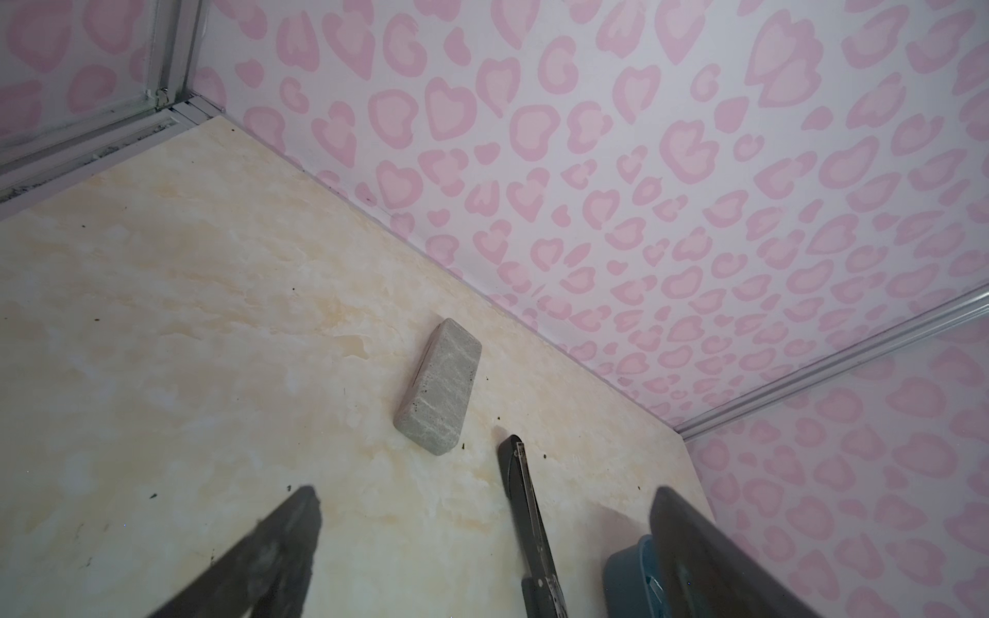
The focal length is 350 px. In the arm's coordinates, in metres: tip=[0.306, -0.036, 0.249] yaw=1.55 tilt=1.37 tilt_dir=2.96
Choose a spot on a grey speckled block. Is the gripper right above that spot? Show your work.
Grey speckled block: pixel (438, 395)
Spot straight below the gripper: below the picture
Offset right in the picture ≈ 0.106 m
Offset up in the picture ≈ 0.192 m
Picture right, in the arm's axes = (cos(yaw), sin(yaw)) = (cos(1.55), sin(1.55)) = (0.021, 1.000)
Picture up, in the arm's axes = (-sin(yaw), cos(yaw)) = (-1.000, 0.021)
Move = offset right × picture right + offset up × picture up = 0.106 × (0.021, 1.000) + 0.192 × (-1.000, 0.021) = (-0.190, 0.110) m
Goal = tip + move = (0.306, -0.036) + (-0.190, 0.110) = (0.116, 0.074) m
Distance to move = √((-0.190)² + 0.110²) = 0.220 m
Lined up (within 0.02 m)? 0.220 ≥ 0.02, so no
